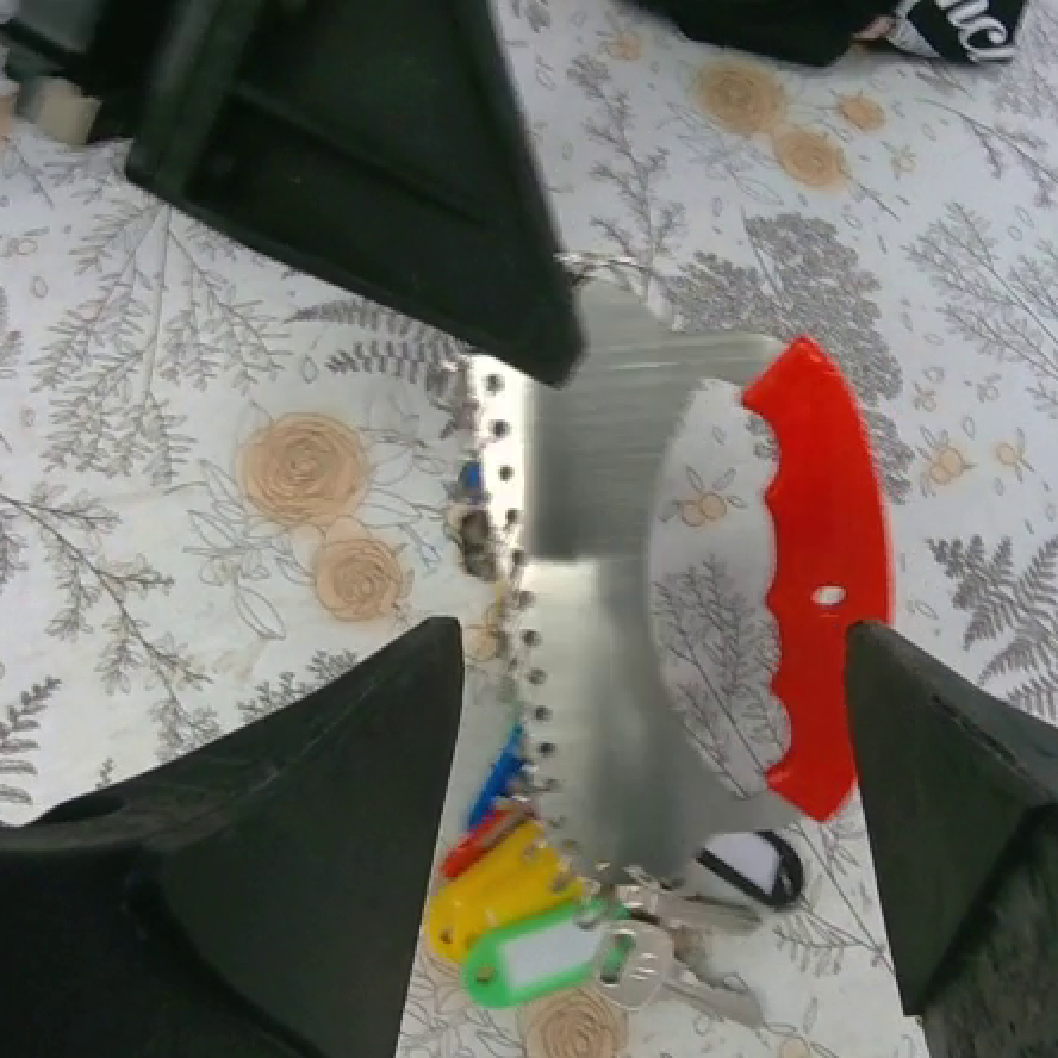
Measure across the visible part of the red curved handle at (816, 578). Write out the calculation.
Actual size ≈ 2.6 cm
Endpoints: (773, 581), (890, 574)
Size in the image = √((890 - 773)² + (581 - 574)²) = 117 px
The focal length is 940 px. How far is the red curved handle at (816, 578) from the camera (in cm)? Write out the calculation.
Depth = focal length × actual size / size in the image = 940 × 2.6 / 117 = 20.9 cm
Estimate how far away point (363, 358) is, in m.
0.31
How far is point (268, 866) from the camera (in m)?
0.08
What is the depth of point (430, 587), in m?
0.29
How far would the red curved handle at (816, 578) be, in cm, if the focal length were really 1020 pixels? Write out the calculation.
Depth = focal length × actual size / size in the image = 1020 × 2.6 / 117 = 22.7 cm
